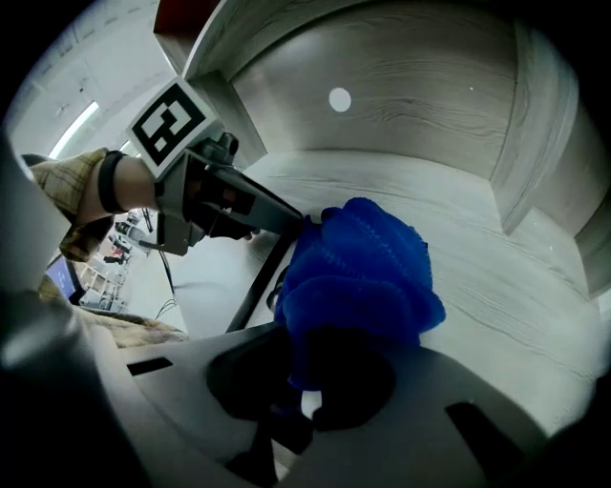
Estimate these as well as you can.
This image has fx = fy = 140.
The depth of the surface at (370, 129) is 22.3 centimetres.
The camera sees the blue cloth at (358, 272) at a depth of 10.2 centimetres.
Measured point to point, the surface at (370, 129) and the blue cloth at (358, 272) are 29.2 centimetres apart.
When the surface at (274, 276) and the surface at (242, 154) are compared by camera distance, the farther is the surface at (242, 154).
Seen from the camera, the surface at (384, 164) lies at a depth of 22.1 centimetres.
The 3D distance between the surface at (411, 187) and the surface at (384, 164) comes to 8.1 centimetres.
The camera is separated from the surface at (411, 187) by 17.2 centimetres.
